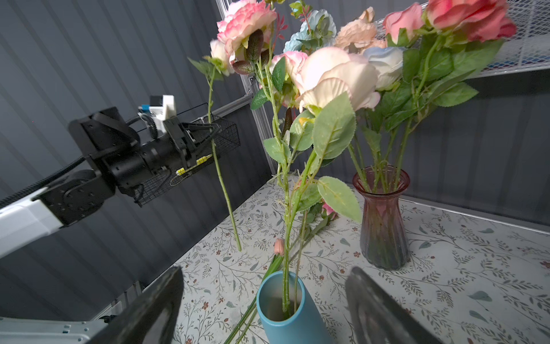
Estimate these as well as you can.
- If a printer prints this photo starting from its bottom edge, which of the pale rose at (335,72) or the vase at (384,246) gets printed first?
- the vase
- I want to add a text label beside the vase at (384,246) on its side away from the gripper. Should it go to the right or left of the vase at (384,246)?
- right
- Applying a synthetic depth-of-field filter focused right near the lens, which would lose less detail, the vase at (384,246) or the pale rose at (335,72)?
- the pale rose
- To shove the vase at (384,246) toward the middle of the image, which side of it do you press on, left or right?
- right
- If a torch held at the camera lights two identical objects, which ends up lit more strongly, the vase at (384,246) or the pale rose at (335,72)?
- the pale rose
